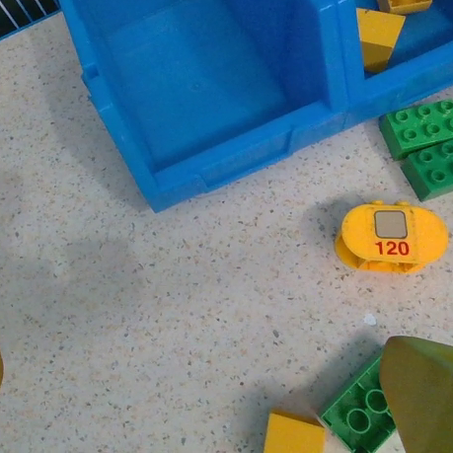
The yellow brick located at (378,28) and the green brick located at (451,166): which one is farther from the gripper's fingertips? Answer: the yellow brick
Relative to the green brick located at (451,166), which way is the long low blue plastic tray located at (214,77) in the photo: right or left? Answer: left
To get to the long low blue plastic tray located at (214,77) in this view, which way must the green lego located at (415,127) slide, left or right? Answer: left
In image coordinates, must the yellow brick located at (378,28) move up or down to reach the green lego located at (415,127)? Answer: down
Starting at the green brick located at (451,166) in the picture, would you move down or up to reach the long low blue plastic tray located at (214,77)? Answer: up
